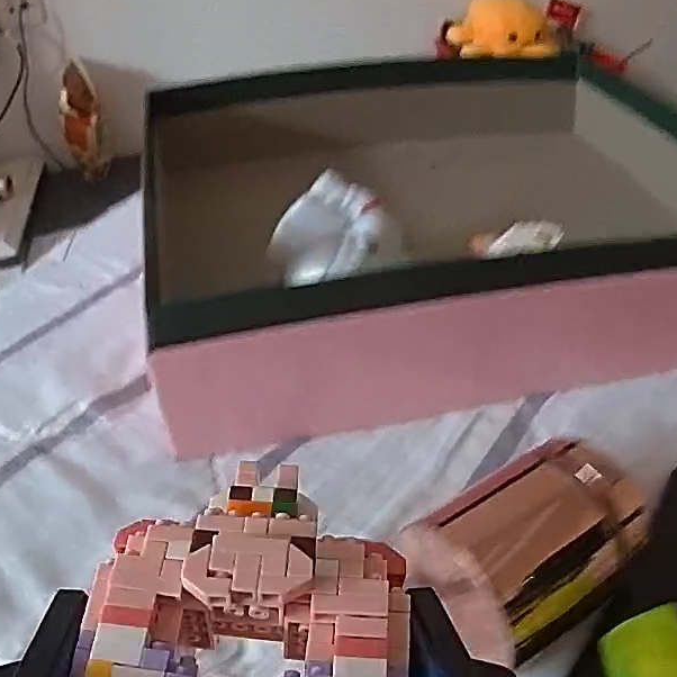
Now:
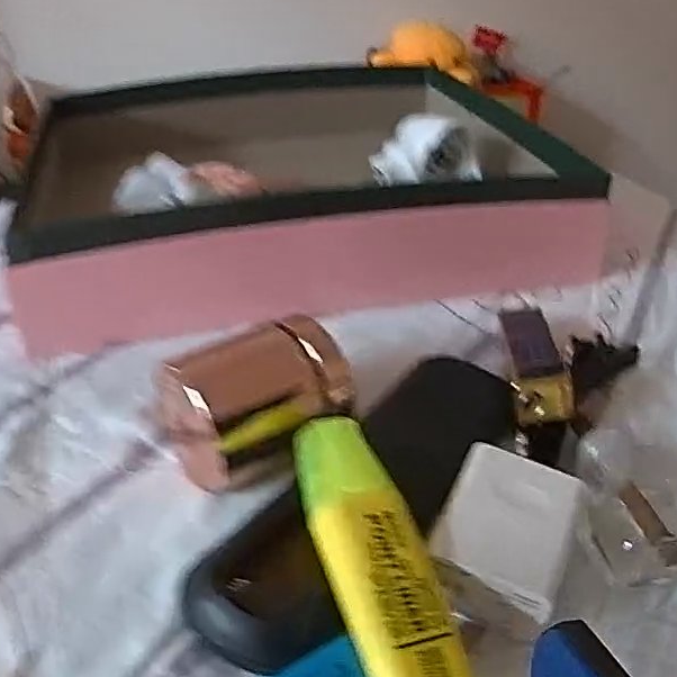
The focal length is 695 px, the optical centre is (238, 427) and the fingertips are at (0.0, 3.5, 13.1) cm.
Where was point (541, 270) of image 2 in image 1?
out of view
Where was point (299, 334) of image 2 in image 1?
[570, 462]
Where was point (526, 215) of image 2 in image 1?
out of view
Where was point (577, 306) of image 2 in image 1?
out of view
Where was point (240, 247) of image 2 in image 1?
[437, 323]
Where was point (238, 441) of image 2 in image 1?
[531, 630]
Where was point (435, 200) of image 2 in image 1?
[656, 262]
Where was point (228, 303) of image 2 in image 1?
[425, 387]
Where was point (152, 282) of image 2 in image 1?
[333, 366]
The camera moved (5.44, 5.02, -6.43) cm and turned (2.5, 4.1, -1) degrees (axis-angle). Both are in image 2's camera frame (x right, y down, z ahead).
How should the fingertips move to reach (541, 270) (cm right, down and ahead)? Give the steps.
Match in image 1: out of view, so can't triangulate
Depth by eye ≈ 30.3 cm
Right of the camera ≈ 14.5 cm
Down from the camera ≈ -7.5 cm
Offset = (right, down, depth) − fingertips = (14.5, -7.5, 30.3) − (0.0, 3.5, 13.1) = (14.5, -11.0, 17.2) cm
Would closing now pinch that exact spot? no
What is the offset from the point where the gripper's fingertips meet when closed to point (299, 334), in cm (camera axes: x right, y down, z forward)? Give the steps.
Match in image 1: (570, 462)
Lens distortion: too large to triangulate
Depth by eye ≈ 22.1 cm
Right of the camera = (x − centre x) × depth ÷ focal length = (299 − 238) × 22.1 ÷ 695 = 1.9 cm
Down from the camera = (y − centre y) × depth ÷ focal length = (334 − 427) × 22.1 ÷ 695 = -3.0 cm
Offset = (right, down, depth) − fingertips = (1.9, -3.0, 22.1) − (0.0, 3.5, 13.1) = (1.9, -6.5, 9.0) cm
Would closing now pinch that exact spot? no
